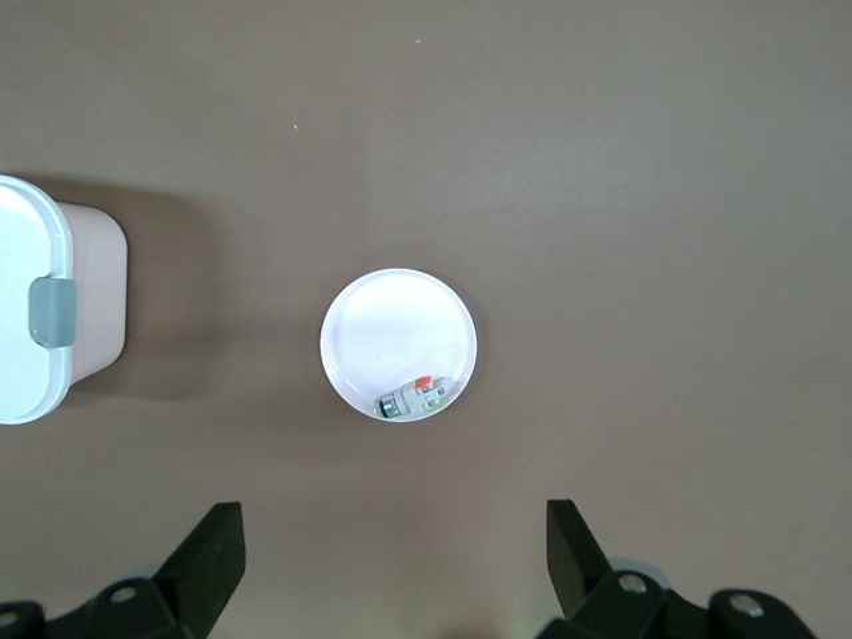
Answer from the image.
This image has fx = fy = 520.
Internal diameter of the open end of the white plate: 16.5 centimetres
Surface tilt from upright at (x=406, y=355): 88 deg
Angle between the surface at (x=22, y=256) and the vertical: 89 deg
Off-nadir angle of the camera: 9 deg
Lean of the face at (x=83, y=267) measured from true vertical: 17 deg
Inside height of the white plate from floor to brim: 1.2 centimetres
